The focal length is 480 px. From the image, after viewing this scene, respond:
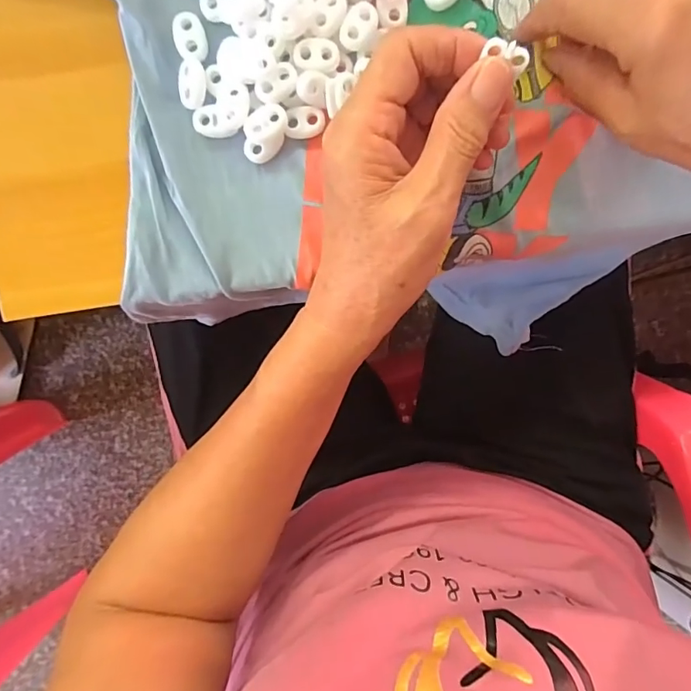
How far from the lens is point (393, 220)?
7.47 inches

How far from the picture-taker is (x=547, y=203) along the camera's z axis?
0.832ft

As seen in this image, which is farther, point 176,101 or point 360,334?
point 176,101

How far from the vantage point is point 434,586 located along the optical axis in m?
0.245

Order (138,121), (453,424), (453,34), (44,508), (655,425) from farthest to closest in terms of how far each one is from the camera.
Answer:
(44,508) → (453,424) → (655,425) → (138,121) → (453,34)

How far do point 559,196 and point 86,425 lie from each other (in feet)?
2.702

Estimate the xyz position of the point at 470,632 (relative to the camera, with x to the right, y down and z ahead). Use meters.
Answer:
(0.056, 0.127, 0.212)

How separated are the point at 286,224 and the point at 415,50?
0.354 feet

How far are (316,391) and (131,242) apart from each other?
0.124m

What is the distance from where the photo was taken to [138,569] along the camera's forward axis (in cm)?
26.6

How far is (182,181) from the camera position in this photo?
0.251 meters

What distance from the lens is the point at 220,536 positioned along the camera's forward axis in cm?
25.9

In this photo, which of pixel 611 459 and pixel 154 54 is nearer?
pixel 154 54

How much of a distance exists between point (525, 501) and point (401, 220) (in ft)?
0.840

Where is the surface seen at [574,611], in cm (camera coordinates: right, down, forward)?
(10.5, 12.2, 21.7)

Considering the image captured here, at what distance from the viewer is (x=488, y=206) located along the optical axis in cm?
25.4

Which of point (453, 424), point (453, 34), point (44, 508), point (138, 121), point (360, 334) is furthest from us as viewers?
point (44, 508)

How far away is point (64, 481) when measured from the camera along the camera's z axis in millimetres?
835

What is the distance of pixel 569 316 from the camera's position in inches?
14.58

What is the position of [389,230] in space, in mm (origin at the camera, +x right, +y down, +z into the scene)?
(18, -46, 192)

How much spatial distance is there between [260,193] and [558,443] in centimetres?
29.5

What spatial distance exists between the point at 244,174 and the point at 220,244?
0.127 feet
